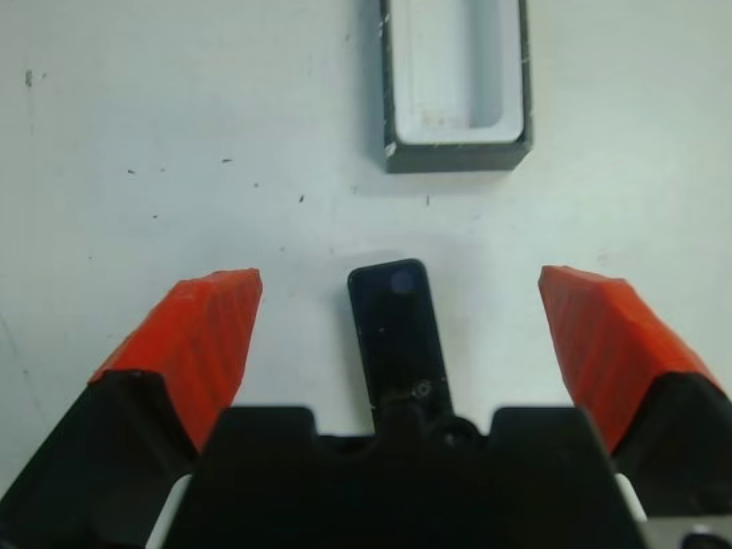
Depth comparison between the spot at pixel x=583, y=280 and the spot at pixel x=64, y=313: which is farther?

spot at pixel x=64, y=313

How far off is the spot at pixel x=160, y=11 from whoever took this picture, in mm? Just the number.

169

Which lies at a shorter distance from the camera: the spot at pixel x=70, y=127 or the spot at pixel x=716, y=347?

spot at pixel x=716, y=347

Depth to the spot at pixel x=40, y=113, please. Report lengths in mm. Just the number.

169

